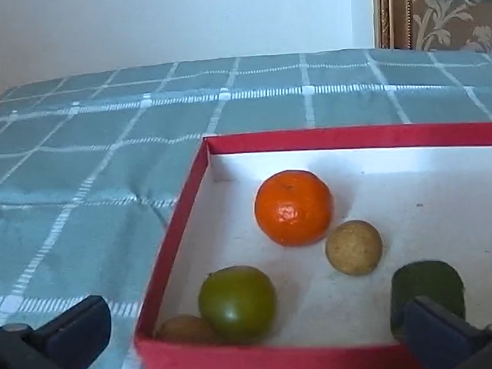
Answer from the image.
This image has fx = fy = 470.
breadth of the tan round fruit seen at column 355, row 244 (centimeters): 3
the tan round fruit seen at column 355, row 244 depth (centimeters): 22
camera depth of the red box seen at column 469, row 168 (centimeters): 31
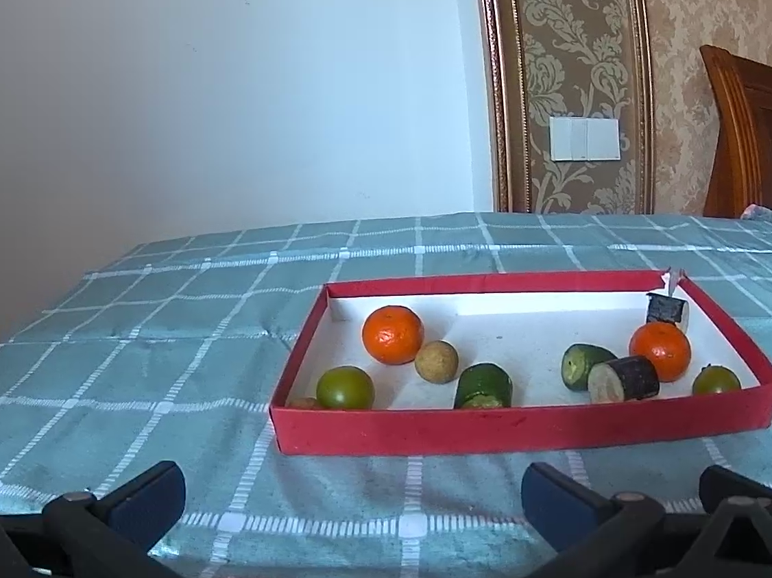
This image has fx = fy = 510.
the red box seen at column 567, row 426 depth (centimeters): 25
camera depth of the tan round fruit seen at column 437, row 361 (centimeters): 32
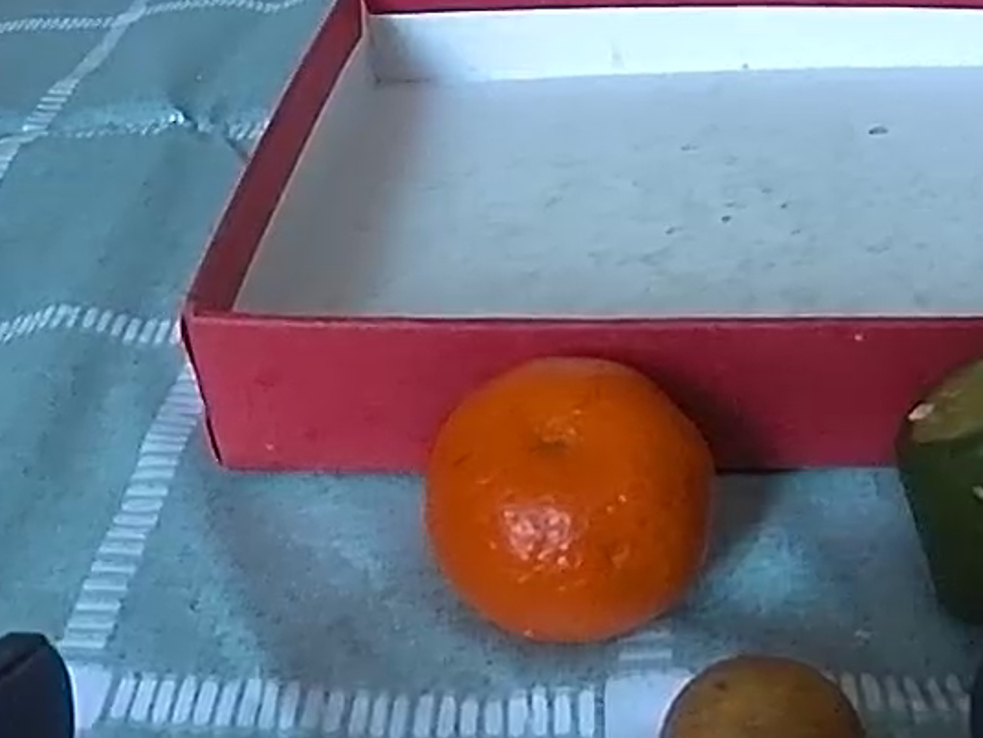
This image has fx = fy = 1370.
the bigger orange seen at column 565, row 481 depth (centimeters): 19
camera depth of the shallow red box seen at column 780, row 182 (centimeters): 33
